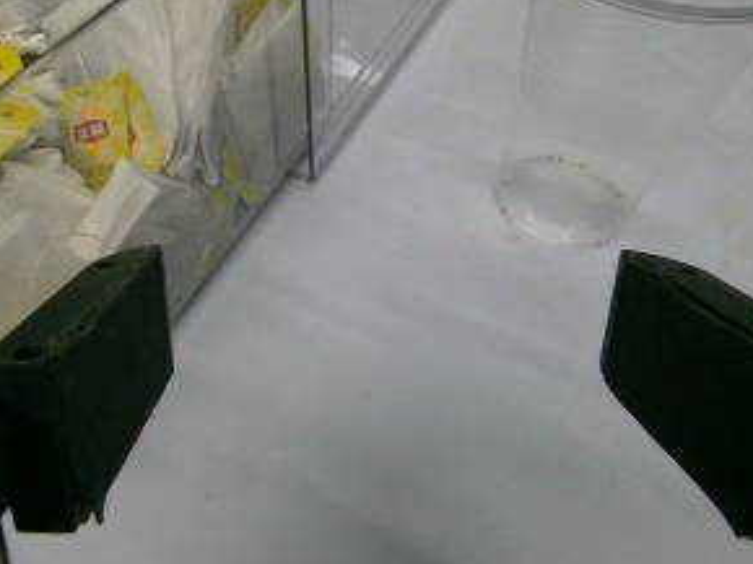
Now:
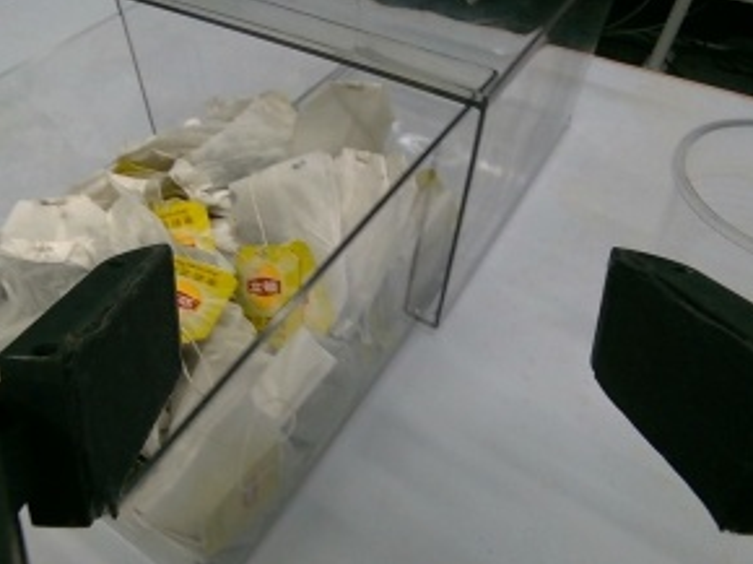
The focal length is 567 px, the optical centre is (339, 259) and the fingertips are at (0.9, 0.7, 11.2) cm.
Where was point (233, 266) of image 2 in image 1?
[56, 114]
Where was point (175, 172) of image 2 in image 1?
out of view
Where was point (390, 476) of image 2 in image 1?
[260, 334]
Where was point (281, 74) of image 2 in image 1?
out of view
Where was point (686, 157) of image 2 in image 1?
out of view
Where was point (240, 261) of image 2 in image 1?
[63, 107]
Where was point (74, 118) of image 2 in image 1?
out of view
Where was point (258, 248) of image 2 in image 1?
[79, 87]
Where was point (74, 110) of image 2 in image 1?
out of view
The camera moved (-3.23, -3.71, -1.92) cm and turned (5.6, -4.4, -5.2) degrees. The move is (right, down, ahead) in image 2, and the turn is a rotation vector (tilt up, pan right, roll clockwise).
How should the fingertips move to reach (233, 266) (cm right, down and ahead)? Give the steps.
Match in image 1: (56, 114)
Lens distortion: small
With the camera's turn undone = (56, 114) rotated by (-5.6, 4.4, 5.2) degrees = (125, 154)
Shift in y = 154 - 266 = -112 px
Pixels from centre = 154 - 259 = -105 px
Depth = (focal length × move down - pixels from centre × move ahead) / shift = (567 × (-3.71) - (-105) × (-1.92)) / (-112) = (-2103.57 - 201.6) / (-112) = -2305.17 / (-112) = 20.6 cm
Right of the camera = (x - centre x) × depth / focal length = (233 - 339) × 20.6 / 567 = -3.9 cm
Down from the camera = (y - centre y) × depth / focal length = (266 - 259) × 20.6 / 567 = 0.3 cm
From the fingertips = (right, down, depth) - fingertips = (-3.9, 0.3, 20.6) - (0.9, 0.7, 11.2) = (-4.8, -0.4, 9.4) cm
Between the fingers? no
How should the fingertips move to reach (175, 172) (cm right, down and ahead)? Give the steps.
Match in image 1: out of view, so can't triangulate
Depth ≈ 21.5 cm
Right of the camera = (x - centre x) × depth / focal length = (175 - 339) × 21.5 / 567 = -6.2 cm
Down from the camera = (y - centre y) × depth / focal length = (172 - 259) × 21.5 / 567 = -3.3 cm
From the fingertips = (right, down, depth) - fingertips = (-6.2, -3.3, 21.5) - (0.9, 0.7, 11.2) = (-7.1, -4.0, 10.3) cm
Between the fingers? no
